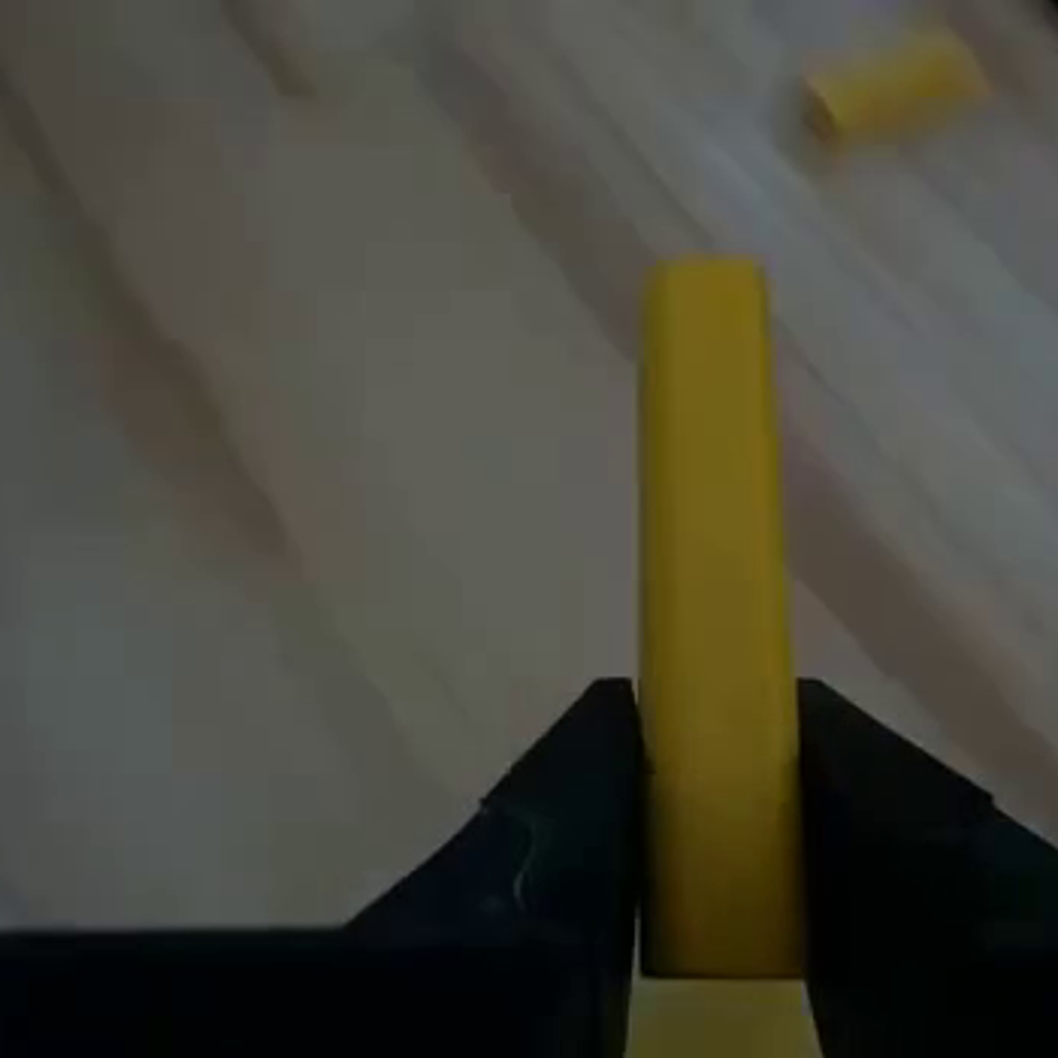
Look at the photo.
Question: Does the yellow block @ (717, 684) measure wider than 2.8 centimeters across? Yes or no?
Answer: no

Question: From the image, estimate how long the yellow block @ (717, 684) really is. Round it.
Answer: 7 centimeters

